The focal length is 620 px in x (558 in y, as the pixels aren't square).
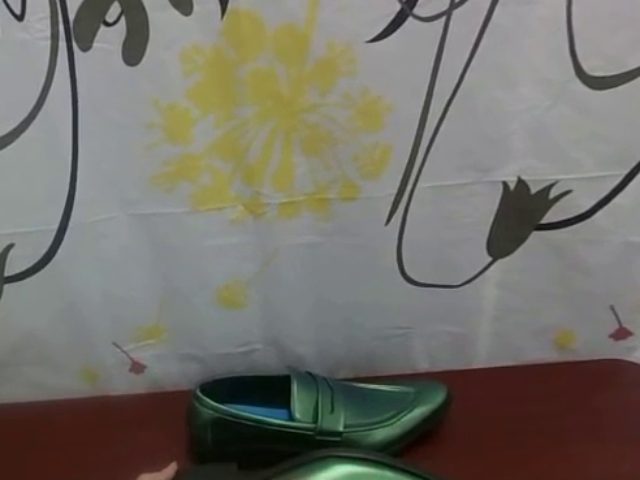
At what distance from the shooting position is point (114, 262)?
2.195ft

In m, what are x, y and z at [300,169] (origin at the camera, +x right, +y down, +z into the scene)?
(-0.022, -0.080, 0.652)

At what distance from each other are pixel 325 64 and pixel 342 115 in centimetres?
5.6

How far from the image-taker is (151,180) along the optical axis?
621 millimetres

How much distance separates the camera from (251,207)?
0.67 meters

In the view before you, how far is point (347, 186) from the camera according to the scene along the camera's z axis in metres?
0.67

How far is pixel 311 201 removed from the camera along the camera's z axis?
0.68 meters

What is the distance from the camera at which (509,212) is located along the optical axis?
28.72 inches

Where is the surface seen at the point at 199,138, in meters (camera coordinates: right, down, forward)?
(-0.119, -0.113, 0.613)

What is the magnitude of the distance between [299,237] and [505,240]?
22.7 centimetres

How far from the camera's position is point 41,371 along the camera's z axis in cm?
73.0

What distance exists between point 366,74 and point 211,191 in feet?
0.64

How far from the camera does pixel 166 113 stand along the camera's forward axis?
590 millimetres

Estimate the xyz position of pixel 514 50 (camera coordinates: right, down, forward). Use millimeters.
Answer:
(173, -194, 634)

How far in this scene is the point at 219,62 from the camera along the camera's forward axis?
0.58 meters
